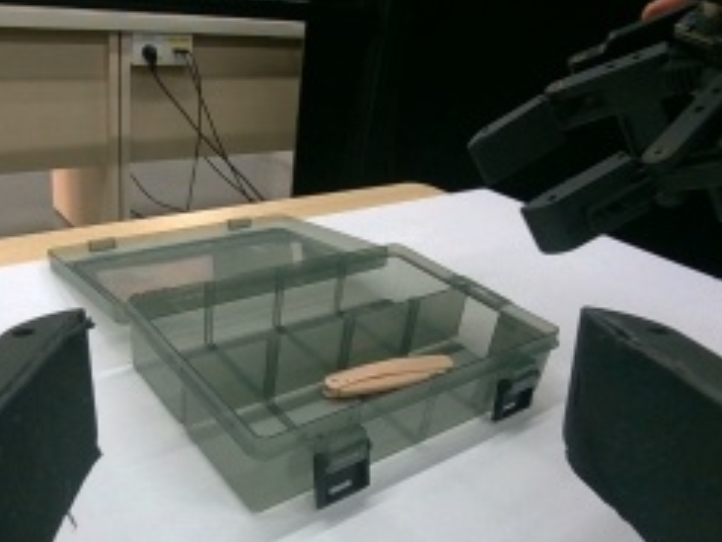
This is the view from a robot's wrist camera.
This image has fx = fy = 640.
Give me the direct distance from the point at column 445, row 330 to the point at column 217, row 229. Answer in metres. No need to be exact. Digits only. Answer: 0.21
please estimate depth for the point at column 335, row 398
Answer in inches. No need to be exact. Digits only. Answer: 13
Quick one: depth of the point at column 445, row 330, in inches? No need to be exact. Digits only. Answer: 16
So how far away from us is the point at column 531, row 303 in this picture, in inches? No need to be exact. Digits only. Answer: 20
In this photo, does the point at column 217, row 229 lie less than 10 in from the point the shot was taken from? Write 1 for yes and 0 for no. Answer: 0
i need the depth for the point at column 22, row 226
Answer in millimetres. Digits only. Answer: 2037
